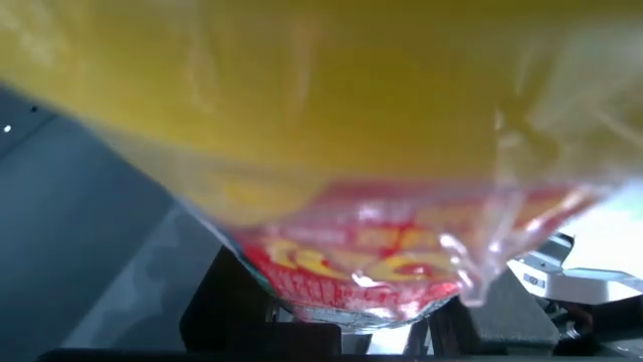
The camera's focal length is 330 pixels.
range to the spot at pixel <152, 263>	24.0 centimeters
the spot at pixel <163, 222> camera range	25.9 centimeters
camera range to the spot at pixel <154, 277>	23.5 centimeters
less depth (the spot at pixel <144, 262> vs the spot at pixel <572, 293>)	the spot at pixel <144, 262>
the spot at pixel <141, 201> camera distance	26.2 centimeters
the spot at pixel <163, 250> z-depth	24.8 centimeters
